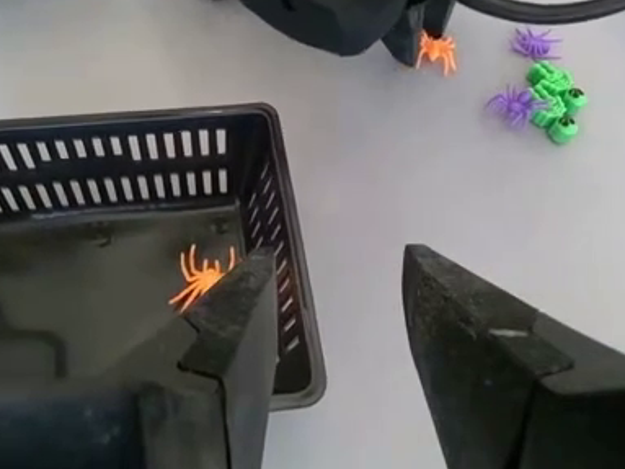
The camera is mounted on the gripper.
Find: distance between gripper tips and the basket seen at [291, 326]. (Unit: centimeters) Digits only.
7.2

